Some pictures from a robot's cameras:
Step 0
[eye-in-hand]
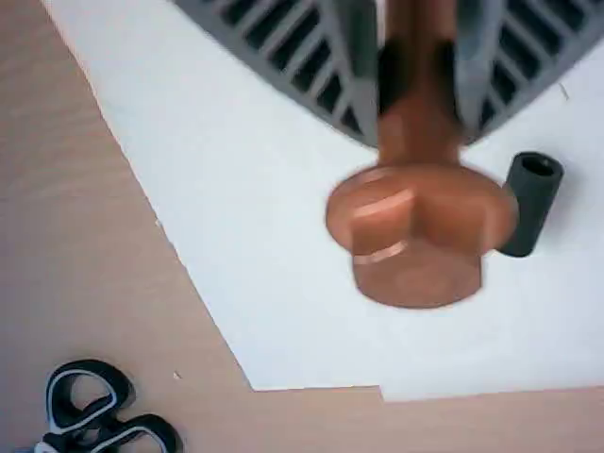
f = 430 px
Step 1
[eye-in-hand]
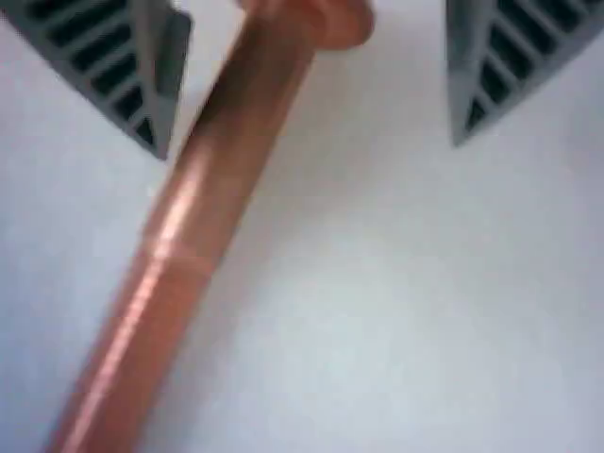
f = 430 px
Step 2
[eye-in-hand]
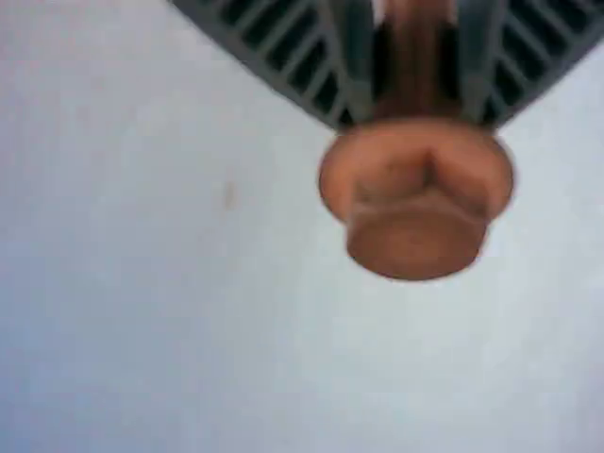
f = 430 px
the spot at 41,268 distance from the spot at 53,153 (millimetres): 72
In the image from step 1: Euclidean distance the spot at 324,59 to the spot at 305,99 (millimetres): 14
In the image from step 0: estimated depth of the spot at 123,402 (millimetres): 245
